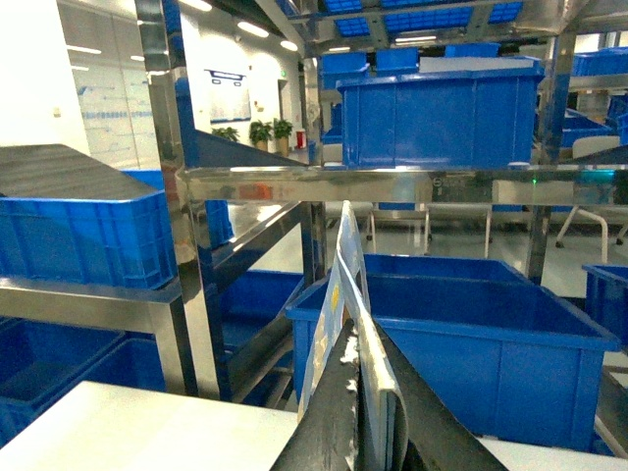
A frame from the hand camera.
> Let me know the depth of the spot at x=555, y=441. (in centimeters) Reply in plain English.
The spot at x=555, y=441 sits 56.9 centimeters from the camera.
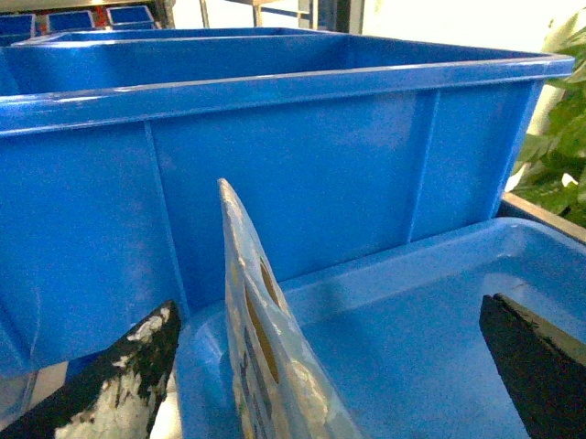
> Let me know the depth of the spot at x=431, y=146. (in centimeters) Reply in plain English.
The spot at x=431, y=146 sits 28.5 centimeters from the camera.
